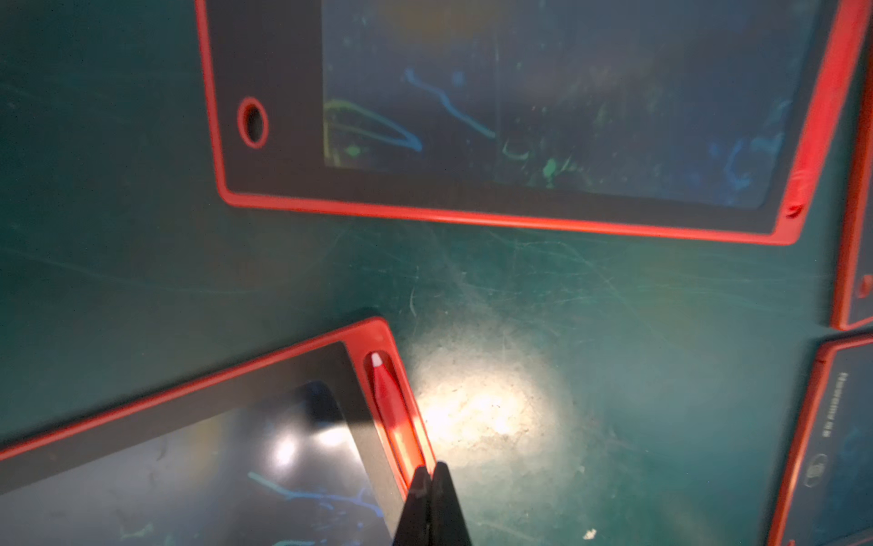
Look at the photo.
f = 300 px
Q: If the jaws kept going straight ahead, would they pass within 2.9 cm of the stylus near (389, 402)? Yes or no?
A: yes
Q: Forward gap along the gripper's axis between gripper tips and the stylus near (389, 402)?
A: 1.9 cm in the pointing direction.
